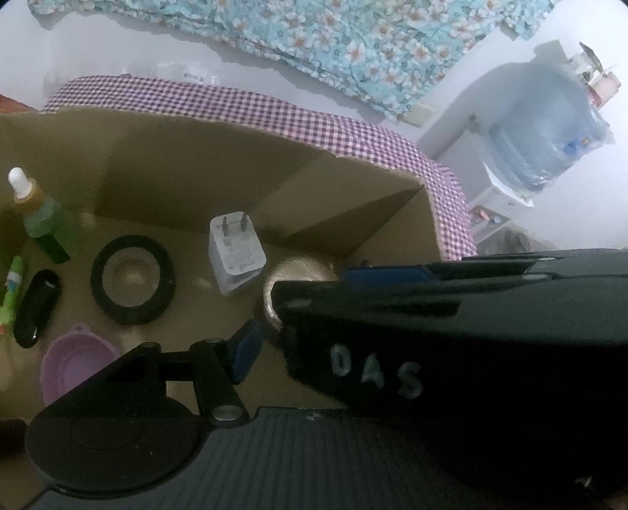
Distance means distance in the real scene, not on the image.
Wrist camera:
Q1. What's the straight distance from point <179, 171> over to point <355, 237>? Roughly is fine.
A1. 134 mm.

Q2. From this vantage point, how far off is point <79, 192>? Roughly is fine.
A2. 165 mm.

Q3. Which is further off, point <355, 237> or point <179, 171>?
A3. Point <355, 237>.

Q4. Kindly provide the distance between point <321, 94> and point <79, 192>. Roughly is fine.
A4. 734 mm.

